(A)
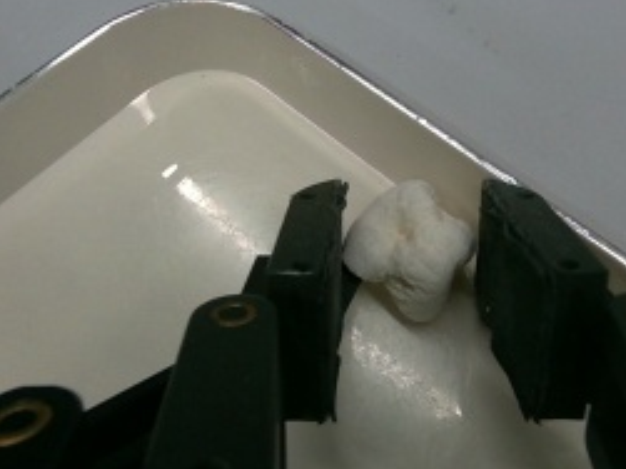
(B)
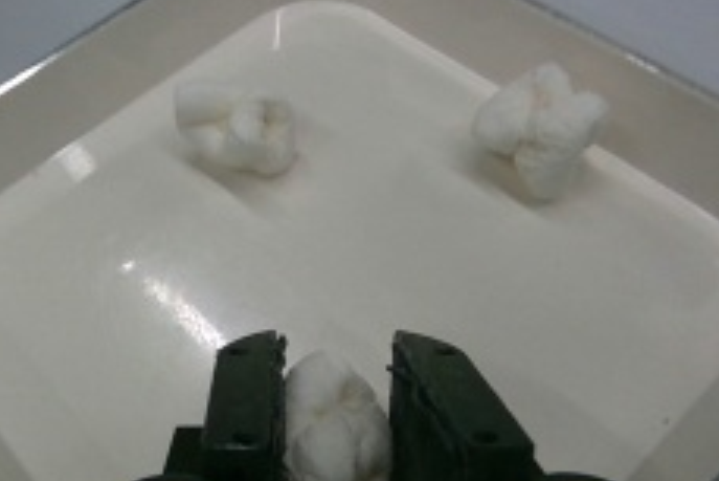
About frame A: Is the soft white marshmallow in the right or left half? right
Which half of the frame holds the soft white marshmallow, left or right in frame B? left
